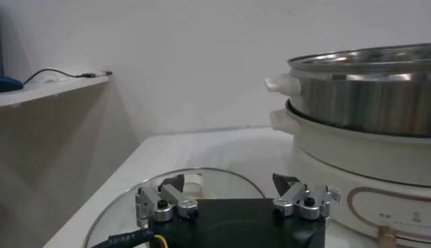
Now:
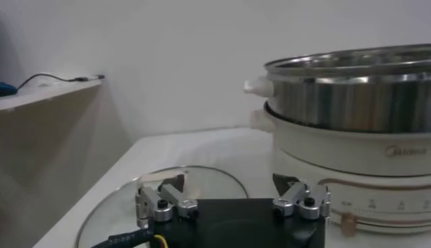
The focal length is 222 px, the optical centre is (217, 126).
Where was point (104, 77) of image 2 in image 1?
[111, 73]
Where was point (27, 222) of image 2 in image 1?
[31, 221]
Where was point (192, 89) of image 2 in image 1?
[202, 87]
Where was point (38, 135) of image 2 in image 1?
[43, 133]
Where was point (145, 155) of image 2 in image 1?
[153, 155]
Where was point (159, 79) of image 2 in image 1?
[168, 77]
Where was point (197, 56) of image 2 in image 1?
[209, 53]
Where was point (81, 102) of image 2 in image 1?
[88, 99]
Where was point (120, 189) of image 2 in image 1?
[130, 190]
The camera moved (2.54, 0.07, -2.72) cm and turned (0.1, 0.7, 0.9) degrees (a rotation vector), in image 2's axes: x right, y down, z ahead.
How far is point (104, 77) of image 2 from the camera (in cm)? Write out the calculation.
In image 1: (111, 73)
Lens distortion: small
Without the rotation = (111, 73) rotated by (-0.1, -0.7, -0.9) degrees = (107, 75)
Disparity in x = 107 − 104 = 3 px, too small to triangulate
Depth ≈ 70.4 cm
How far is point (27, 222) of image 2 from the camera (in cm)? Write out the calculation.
In image 1: (31, 221)
Lens distortion: small
Without the rotation = (31, 221) rotated by (-0.1, -0.7, -0.9) degrees = (28, 225)
Disparity in y = 225 − 222 = 3 px, too small to triangulate
Depth ≈ 91.5 cm
